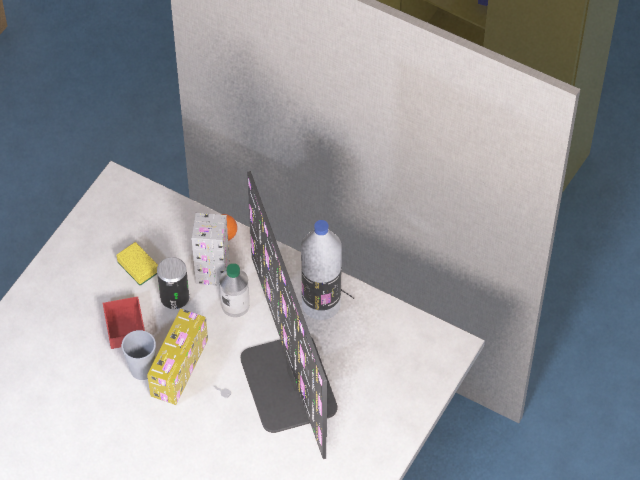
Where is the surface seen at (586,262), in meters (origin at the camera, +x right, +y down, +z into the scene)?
(0.753, 0.064, 5.567)

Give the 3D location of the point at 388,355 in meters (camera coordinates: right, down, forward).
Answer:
(0.152, 0.257, 4.382)

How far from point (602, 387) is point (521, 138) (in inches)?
48.94

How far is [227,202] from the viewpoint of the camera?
204.82 inches

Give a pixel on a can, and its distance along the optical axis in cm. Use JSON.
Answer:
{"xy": [173, 283], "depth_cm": 435.5}

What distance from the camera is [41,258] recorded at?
452.6 centimetres

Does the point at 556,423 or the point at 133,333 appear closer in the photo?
the point at 133,333

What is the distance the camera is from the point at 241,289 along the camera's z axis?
435.3 centimetres

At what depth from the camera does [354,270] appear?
5123 millimetres

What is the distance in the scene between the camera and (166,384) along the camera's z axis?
13.931ft

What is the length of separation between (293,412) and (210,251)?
0.40 meters

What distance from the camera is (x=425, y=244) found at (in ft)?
15.90

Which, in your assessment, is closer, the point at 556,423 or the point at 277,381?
the point at 277,381

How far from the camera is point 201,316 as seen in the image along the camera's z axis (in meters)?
4.32

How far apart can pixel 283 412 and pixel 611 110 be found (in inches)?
78.47

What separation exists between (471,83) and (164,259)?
783 millimetres

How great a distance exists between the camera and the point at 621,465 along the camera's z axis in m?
5.21

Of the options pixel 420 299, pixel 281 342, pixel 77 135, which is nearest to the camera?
pixel 281 342

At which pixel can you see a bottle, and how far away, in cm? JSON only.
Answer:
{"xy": [321, 272], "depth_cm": 427.1}
